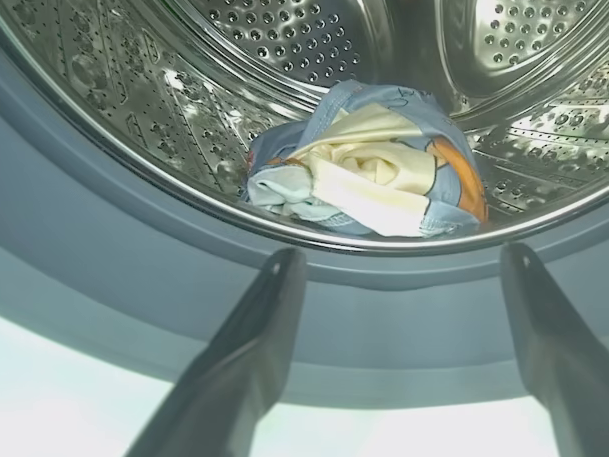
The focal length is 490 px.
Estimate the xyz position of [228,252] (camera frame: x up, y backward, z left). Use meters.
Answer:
(-0.010, -0.214, 0.030)

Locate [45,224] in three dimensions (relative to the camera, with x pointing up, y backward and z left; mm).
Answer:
(2, -167, 77)

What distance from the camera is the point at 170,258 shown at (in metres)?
0.195

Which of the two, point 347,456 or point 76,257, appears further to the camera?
point 347,456

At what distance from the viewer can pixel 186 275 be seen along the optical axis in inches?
7.63

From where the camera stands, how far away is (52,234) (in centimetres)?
16.7

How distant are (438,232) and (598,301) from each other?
0.080 metres

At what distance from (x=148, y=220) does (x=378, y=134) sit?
122 millimetres

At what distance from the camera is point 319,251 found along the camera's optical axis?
227mm

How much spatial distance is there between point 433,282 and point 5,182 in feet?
0.509

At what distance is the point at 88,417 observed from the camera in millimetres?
203

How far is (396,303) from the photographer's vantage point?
0.667ft

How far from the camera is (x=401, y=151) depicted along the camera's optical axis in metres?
0.241

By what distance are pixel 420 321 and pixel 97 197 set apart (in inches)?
5.02

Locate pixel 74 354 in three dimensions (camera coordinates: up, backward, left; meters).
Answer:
(-0.039, -0.177, 0.071)

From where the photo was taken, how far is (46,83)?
0.611ft

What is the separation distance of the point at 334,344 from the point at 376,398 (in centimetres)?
2.5

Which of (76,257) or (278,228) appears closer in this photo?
(76,257)

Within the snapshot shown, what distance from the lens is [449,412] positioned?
0.204 metres

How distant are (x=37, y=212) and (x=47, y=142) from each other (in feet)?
0.093
